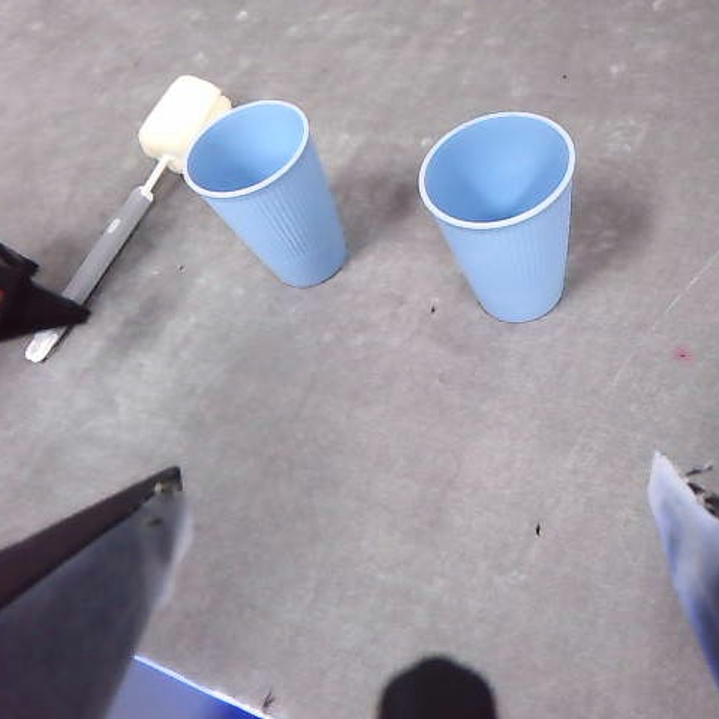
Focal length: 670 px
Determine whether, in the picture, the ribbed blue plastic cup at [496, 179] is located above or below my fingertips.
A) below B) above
B
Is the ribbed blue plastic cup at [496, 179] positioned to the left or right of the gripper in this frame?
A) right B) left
A
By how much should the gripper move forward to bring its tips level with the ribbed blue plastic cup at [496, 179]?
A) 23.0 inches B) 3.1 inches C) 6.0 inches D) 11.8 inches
D
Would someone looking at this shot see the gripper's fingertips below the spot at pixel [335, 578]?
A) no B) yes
A
